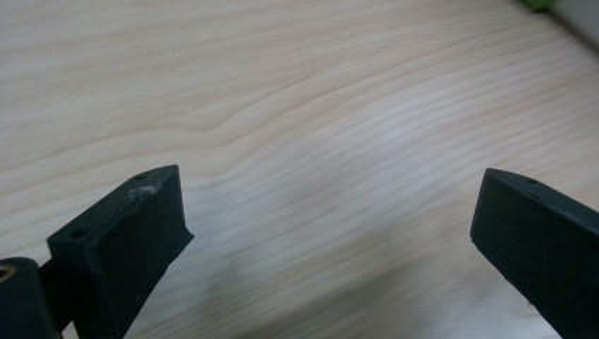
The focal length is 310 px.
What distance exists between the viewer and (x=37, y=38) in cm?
17.1

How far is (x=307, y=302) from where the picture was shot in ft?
0.353

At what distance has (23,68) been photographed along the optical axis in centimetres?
15.9

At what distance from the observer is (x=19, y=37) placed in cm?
17.1

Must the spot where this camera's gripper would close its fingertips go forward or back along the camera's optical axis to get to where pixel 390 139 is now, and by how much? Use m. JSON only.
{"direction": "forward", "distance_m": 0.031}

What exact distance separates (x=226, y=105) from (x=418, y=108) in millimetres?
96

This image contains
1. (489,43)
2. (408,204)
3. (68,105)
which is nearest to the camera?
(408,204)

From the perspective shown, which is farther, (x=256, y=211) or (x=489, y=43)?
(x=489, y=43)

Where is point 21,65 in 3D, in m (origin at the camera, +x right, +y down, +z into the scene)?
(-0.145, -0.054, 0.160)

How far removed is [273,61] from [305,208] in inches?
3.41

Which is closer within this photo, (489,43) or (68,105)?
(68,105)

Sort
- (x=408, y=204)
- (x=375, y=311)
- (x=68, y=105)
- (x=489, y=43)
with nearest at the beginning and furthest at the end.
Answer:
(x=375, y=311), (x=408, y=204), (x=68, y=105), (x=489, y=43)

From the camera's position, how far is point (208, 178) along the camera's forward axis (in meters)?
0.131

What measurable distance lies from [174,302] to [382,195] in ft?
0.293

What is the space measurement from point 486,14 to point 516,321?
0.178m

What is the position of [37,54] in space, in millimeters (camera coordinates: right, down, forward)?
(-141, -62, 165)

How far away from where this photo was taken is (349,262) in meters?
0.115

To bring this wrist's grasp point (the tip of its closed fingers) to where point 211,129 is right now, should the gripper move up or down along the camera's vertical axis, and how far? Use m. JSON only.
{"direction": "up", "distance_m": 0.025}

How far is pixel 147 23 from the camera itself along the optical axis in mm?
179

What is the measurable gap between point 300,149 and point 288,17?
94 mm

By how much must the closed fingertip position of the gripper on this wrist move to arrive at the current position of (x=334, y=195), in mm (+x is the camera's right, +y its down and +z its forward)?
(4, 5, 16)

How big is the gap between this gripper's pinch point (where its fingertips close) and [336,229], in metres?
0.020

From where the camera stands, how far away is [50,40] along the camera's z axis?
0.559 ft

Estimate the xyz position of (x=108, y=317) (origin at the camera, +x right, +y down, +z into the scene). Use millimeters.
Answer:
(-38, 29, 60)

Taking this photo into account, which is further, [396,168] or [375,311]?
[396,168]

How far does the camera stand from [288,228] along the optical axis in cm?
12.1

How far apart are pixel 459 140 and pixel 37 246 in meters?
0.183
